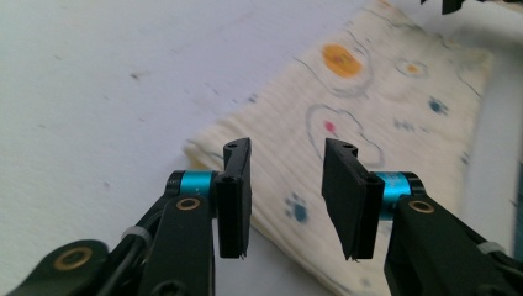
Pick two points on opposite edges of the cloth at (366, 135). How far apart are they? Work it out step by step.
Real size ≈ 15.7 cm
Edges: (287, 69), (457, 210)
Size in the image = √((457 − 287)² + (210 − 69)²) = 221 px
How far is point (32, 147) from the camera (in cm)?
14.7
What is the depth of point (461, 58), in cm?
28.8
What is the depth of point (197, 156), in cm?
15.4
